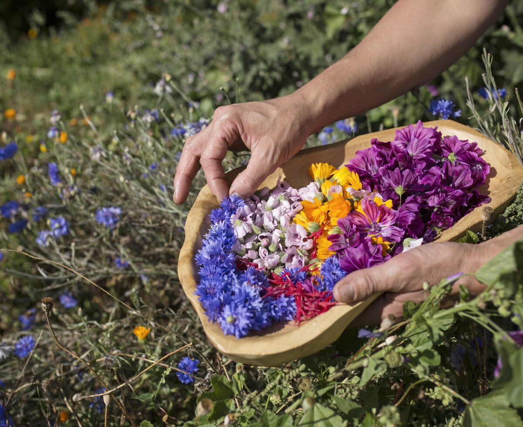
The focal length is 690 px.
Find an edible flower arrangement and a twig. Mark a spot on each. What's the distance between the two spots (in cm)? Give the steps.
Edible flower arrangement: pixel (333, 228), depth ≈ 69.2 cm
Twig: pixel (131, 380), depth ≈ 68.0 cm
Gap in the image plane ≈ 24.9 cm
Depth gap = 69.2 - 68.0 = 1.2 cm
Total distance = sqrt(gap in the image plane^2 + depth gap^2) = sqrt(24.9^2 + 1.2^2) = 24.9 cm
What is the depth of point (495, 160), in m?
0.768
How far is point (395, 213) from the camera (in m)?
0.698
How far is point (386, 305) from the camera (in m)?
0.657
